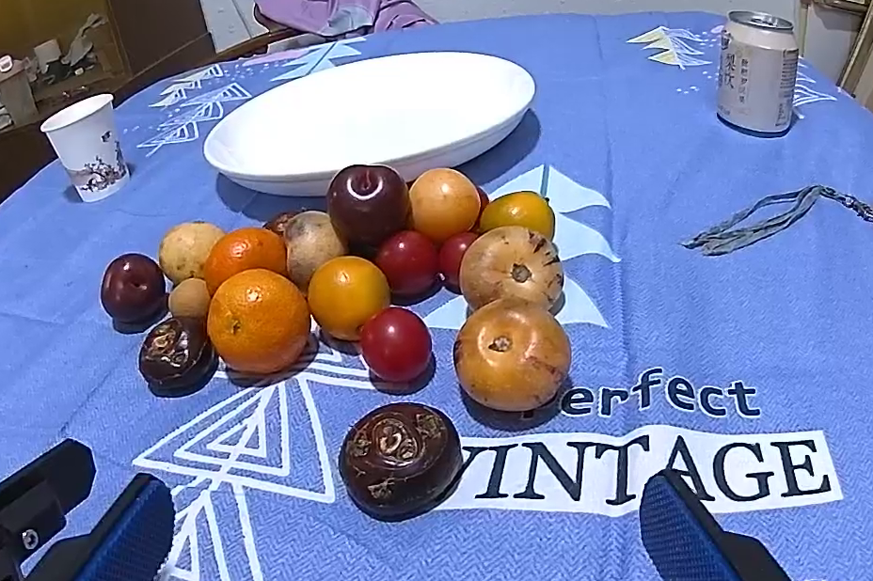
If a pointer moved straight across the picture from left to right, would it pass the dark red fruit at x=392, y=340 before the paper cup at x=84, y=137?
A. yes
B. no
B
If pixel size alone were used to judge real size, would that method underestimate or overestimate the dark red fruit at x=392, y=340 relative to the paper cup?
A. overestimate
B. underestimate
A
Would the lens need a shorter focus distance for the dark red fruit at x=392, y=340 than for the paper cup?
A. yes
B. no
A
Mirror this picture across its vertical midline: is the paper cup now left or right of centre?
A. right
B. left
A
